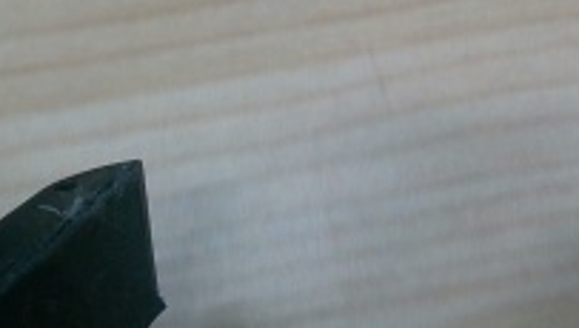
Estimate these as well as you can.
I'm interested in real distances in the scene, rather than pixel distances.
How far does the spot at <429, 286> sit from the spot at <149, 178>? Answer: 2.3 inches.
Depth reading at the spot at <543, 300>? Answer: 4.2 inches.
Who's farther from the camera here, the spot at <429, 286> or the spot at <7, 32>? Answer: The spot at <7, 32>.
